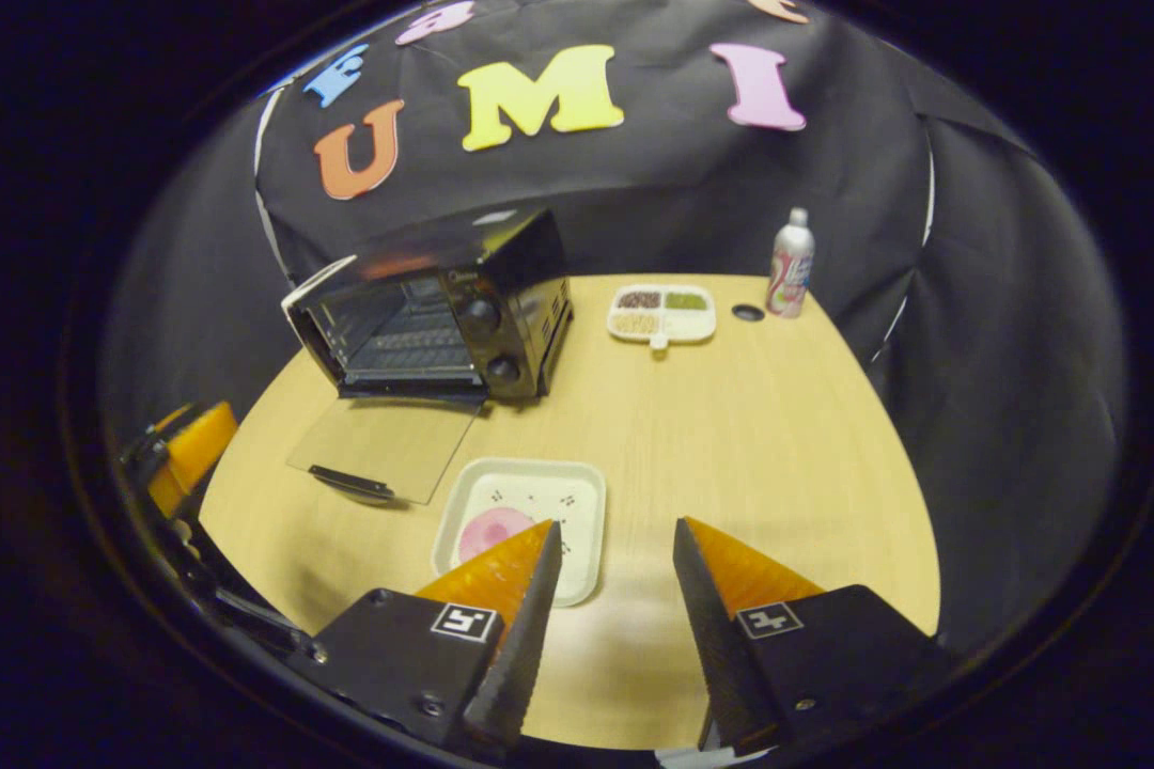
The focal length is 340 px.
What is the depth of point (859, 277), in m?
0.624
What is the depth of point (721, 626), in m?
0.069
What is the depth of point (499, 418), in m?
0.383
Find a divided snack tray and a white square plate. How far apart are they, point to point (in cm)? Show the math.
Divided snack tray: at (661, 313), depth ≈ 49.0 cm
White square plate: at (566, 503), depth ≈ 29.3 cm
Gap in the image plane ≈ 27.1 cm
Depth gap = 49.0 - 29.3 = 19.7 cm
Distance = sqrt(gap in the image plane^2 + depth gap^2) = sqrt(27.1^2 + 19.7^2) = 33.5 cm
